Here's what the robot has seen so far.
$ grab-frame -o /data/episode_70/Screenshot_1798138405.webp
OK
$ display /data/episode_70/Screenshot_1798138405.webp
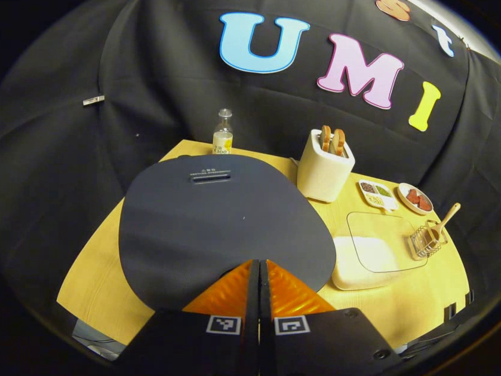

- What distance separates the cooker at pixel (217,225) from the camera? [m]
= 0.178
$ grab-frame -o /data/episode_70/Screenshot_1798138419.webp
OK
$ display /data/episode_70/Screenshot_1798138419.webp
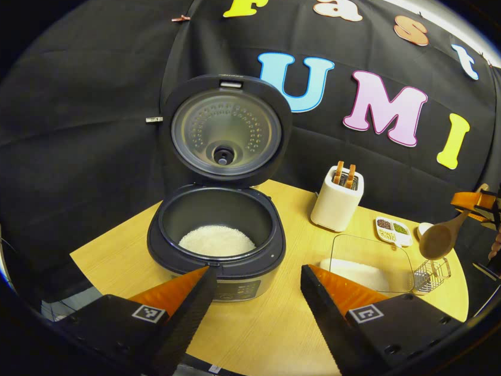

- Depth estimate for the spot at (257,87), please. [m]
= 0.249
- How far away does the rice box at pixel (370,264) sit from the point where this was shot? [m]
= 0.402
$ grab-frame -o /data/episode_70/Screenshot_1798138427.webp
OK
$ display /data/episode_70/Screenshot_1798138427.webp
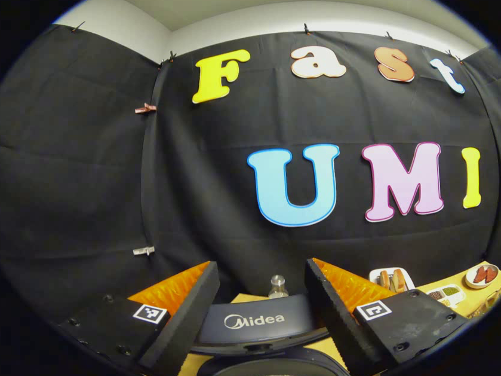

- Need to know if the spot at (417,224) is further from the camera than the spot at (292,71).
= No
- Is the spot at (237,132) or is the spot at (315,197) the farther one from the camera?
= spot at (237,132)
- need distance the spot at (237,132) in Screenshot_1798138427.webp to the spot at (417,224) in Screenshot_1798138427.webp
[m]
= 0.784
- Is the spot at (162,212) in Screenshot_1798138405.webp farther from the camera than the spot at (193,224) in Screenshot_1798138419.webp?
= No
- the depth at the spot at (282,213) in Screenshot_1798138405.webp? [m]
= 0.199
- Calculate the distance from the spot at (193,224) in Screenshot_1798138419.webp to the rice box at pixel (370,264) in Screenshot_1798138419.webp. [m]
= 0.468
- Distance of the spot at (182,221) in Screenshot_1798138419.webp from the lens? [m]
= 0.366
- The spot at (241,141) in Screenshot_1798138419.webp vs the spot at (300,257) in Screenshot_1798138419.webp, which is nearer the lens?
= spot at (241,141) in Screenshot_1798138419.webp
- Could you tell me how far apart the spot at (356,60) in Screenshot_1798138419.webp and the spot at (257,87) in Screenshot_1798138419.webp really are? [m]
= 0.646
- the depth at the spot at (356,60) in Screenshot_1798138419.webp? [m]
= 0.515
